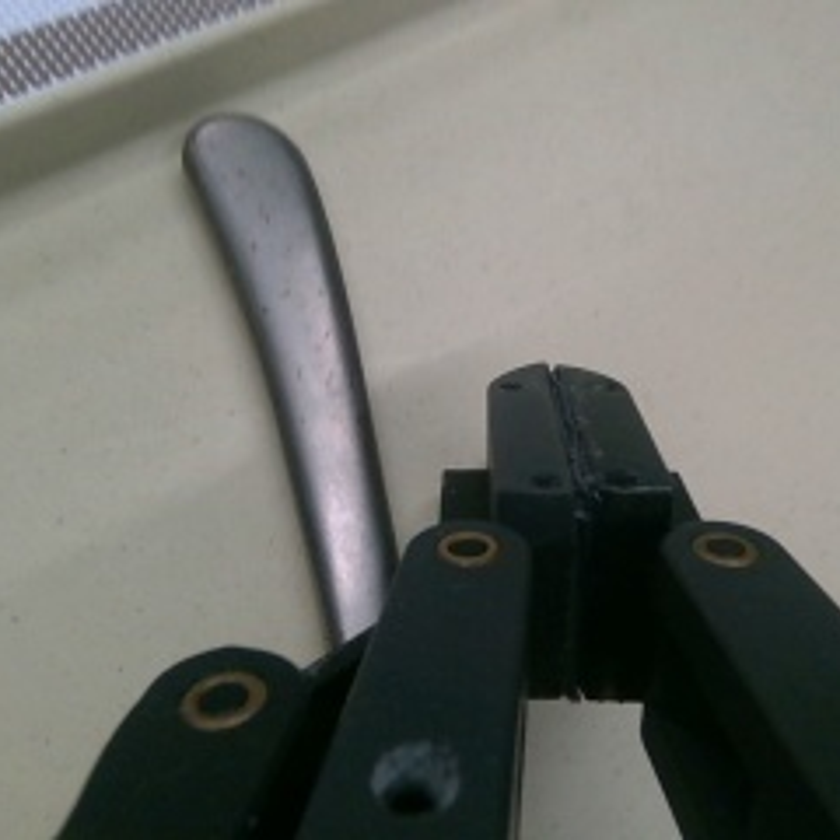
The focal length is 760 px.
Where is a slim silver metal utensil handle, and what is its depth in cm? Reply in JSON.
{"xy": [243, 162], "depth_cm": 12.3}
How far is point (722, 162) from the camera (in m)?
0.154
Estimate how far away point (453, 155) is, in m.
0.136
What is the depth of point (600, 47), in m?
0.156
